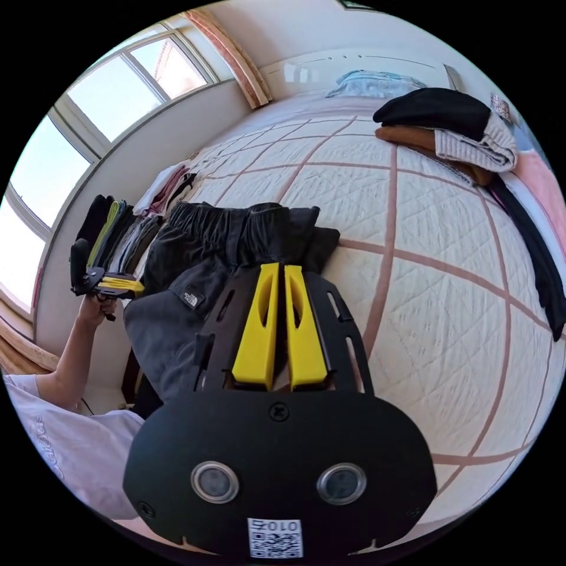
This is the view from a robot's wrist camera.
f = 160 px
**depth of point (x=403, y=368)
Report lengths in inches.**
4.5

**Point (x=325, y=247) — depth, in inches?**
7.0

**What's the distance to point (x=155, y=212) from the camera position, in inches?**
16.7

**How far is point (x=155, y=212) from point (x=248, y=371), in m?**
0.630

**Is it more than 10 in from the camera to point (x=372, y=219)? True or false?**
false

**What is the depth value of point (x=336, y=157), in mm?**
271

